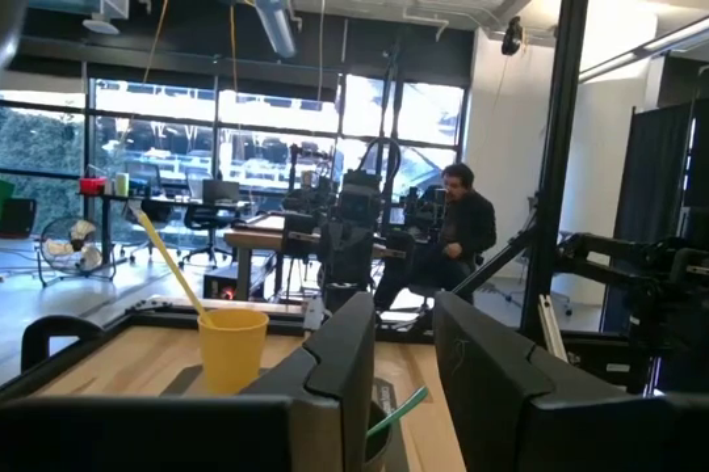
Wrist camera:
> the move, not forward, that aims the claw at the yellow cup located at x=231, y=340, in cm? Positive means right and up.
(-16.5, -21.4)
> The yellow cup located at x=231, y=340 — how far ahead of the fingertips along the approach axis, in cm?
31.4
